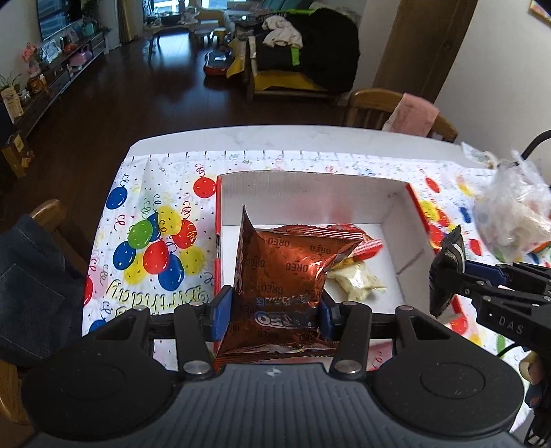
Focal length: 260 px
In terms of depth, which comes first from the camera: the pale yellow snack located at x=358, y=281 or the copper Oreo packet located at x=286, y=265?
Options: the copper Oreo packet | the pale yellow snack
the copper Oreo packet
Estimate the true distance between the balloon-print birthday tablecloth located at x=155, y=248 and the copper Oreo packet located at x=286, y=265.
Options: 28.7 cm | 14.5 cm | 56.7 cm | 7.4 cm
28.7 cm
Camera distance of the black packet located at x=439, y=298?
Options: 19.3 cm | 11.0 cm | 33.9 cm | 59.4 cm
19.3 cm
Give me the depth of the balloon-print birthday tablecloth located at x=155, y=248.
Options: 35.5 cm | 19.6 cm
35.5 cm
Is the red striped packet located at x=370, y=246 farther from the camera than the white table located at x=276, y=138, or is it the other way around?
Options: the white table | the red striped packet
the white table
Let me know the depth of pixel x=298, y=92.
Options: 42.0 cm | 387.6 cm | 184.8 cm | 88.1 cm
184.8 cm
